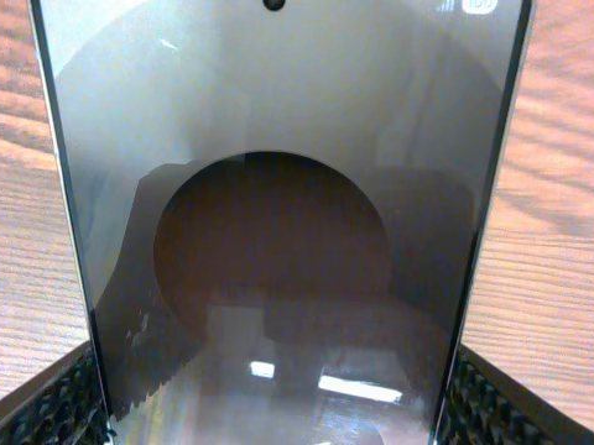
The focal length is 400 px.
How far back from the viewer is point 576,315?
0.674 feet

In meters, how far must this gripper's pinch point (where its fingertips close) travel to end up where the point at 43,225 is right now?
0.140

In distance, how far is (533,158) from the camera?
19.3 cm

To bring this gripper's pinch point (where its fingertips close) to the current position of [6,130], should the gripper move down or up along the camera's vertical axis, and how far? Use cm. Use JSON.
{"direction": "up", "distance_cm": 7.4}

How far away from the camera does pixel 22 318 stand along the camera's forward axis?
18.0cm

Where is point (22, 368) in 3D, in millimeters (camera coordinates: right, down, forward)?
(-129, 69, 183)

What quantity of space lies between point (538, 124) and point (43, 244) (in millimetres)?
235

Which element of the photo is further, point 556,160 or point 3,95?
point 556,160

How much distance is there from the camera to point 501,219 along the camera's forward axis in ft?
0.641

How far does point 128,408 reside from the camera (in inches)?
3.42

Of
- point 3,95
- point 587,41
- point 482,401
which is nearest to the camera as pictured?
point 482,401

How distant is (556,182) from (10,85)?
0.252 metres

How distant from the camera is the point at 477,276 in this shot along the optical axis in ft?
0.650

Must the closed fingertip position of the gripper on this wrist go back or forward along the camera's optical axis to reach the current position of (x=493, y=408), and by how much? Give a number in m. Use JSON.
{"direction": "back", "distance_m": 0.025}

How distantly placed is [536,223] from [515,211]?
12 millimetres

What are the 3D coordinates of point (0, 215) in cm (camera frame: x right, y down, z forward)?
(-13.3, -0.3, 17.4)

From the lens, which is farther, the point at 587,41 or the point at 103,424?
the point at 587,41

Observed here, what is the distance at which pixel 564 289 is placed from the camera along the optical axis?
0.203 metres

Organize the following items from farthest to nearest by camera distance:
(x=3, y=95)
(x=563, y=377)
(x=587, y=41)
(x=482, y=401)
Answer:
1. (x=563, y=377)
2. (x=587, y=41)
3. (x=3, y=95)
4. (x=482, y=401)

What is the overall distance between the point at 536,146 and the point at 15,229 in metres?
0.243

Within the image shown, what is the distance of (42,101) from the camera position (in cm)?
17.0

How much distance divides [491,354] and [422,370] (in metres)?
0.144

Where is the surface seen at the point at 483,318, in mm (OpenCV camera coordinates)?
(92, 47, 201)

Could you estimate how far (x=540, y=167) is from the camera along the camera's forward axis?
19.4 cm

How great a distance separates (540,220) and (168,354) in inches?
7.34

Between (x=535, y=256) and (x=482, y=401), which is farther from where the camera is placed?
(x=535, y=256)

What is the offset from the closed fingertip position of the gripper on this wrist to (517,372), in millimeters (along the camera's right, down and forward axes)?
(116, 43, 112)
